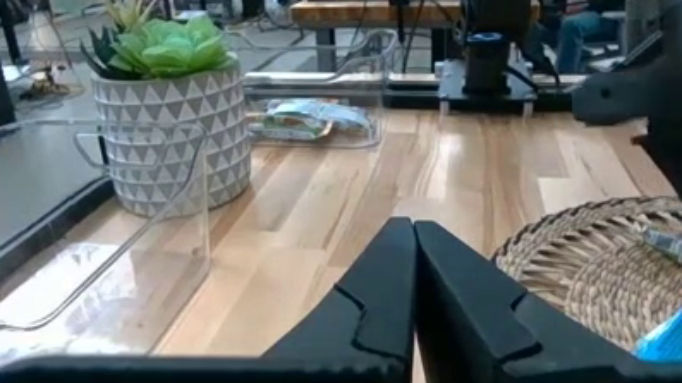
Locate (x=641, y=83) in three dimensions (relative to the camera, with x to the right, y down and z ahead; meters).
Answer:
(0.161, -0.058, 0.285)

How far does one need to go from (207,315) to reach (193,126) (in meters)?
0.174

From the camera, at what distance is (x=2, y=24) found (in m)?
4.598

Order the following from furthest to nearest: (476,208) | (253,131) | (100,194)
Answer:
1. (253,131)
2. (100,194)
3. (476,208)

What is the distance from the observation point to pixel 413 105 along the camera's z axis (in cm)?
76.6

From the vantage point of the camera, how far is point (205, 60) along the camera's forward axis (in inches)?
18.75

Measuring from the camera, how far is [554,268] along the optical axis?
0.396 m

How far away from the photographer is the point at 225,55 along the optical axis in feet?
1.624

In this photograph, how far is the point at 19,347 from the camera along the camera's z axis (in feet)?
1.206

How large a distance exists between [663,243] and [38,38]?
5621mm

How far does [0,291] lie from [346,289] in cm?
43.2

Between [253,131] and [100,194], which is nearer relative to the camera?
[100,194]

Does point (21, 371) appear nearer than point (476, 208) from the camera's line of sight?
Yes

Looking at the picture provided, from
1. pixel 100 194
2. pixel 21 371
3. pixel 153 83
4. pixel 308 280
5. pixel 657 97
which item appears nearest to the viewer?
pixel 21 371

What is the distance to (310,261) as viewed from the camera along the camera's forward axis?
0.437 metres

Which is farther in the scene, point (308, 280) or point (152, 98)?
point (152, 98)

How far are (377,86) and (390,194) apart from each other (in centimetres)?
30.5

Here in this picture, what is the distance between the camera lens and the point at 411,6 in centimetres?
177.8

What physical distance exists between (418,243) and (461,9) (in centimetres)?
68.8

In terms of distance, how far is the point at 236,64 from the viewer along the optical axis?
1.676 ft

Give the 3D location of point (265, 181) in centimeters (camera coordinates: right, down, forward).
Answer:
(-7.6, -1.1, 57.3)

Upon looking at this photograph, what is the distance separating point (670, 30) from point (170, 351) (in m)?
0.366

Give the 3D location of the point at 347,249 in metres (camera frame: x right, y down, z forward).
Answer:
(0.006, 0.046, 0.449)
